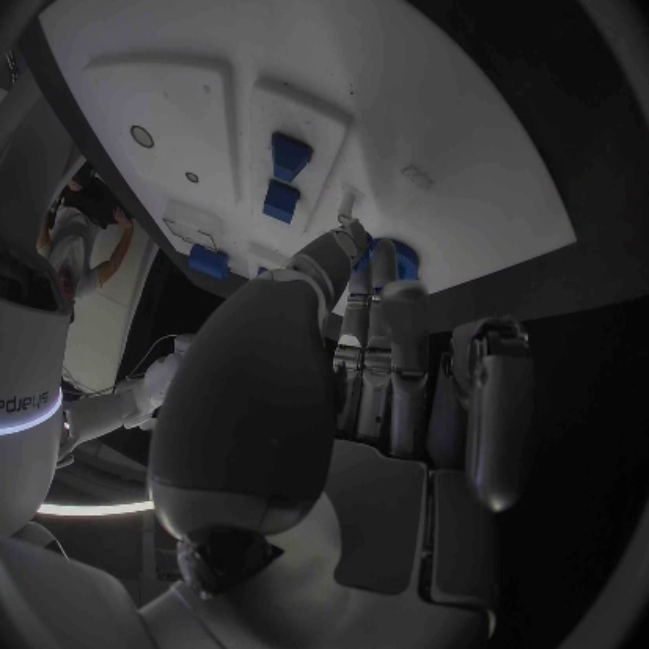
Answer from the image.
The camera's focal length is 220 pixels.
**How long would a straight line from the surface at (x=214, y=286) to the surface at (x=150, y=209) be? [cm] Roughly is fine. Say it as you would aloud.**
thirty-seven centimetres

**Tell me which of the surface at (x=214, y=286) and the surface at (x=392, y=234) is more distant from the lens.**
the surface at (x=214, y=286)

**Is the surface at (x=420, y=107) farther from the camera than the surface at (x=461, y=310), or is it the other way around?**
the surface at (x=461, y=310)

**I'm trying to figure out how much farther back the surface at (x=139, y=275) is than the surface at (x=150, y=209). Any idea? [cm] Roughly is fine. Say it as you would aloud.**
ninety-eight centimetres

